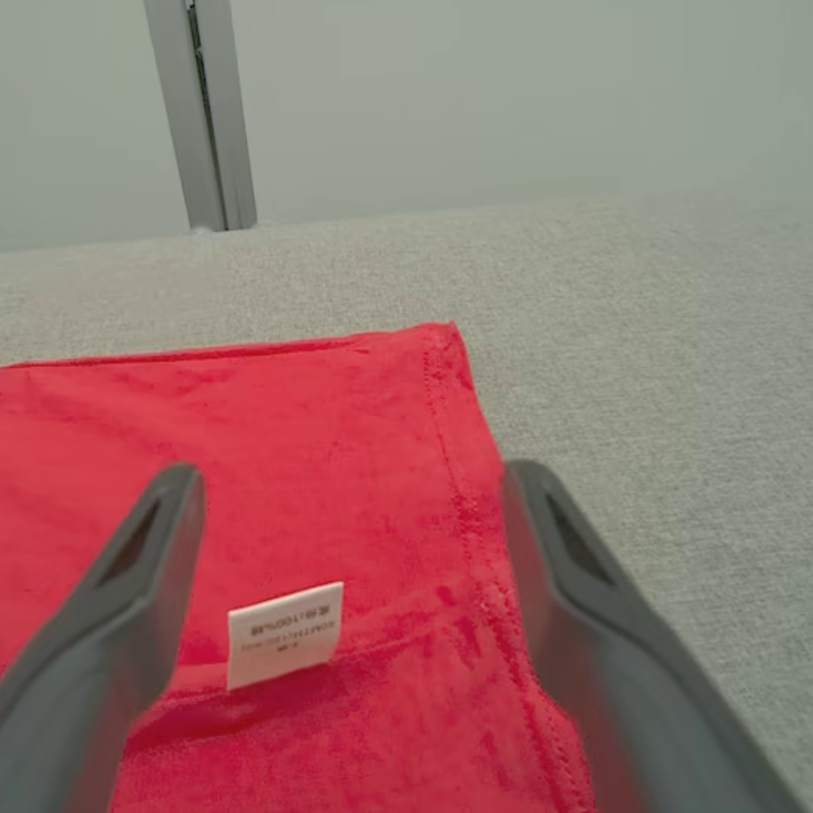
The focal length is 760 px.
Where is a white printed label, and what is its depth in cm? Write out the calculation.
Position in the image: (281, 629)
Edges: (230, 650), (339, 620)
Size in the image = √((339 - 230)² + (650 - 620)²) = 113 px
Physical size ≈ 2.6 cm
Depth = focal length · physical size / size in the image = 760 · 2.6 / 113 = 17.5 cm
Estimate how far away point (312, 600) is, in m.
0.17
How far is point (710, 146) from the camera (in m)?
0.75
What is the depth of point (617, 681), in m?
0.07
